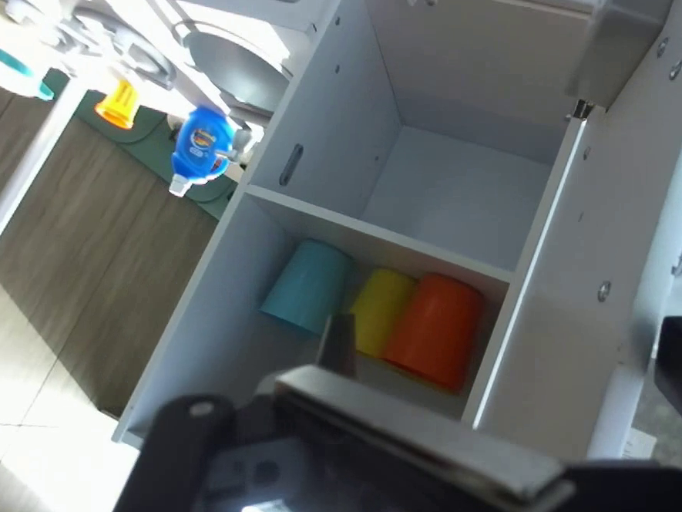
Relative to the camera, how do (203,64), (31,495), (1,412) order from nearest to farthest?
1. (203,64)
2. (1,412)
3. (31,495)

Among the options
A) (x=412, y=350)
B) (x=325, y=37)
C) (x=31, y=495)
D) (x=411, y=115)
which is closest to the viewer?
(x=412, y=350)

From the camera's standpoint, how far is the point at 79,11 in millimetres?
652

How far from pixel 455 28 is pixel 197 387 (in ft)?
1.37

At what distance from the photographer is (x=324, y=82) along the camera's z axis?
0.55 metres

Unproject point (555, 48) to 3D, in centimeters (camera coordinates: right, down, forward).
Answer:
(20.1, -19.6, 51.3)

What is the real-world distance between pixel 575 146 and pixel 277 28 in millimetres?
288

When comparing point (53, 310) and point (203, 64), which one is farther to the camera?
point (53, 310)

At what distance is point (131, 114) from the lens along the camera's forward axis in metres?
0.83

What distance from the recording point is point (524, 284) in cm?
39.7

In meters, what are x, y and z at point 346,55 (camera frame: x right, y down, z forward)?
(0.006, -0.200, 0.566)

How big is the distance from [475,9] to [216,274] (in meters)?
0.33

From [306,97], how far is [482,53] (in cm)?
19.0

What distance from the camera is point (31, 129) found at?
232.0 cm

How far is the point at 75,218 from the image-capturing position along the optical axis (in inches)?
103.38

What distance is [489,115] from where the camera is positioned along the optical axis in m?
0.66

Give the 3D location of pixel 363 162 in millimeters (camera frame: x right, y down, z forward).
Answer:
(28, -114, 687)

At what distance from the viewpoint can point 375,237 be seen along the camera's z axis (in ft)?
1.52

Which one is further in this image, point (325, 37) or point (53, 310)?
point (53, 310)

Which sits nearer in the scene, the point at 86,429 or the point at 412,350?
the point at 412,350

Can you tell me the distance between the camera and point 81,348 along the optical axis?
9.413ft

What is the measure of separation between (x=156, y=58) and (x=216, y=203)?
2274 millimetres
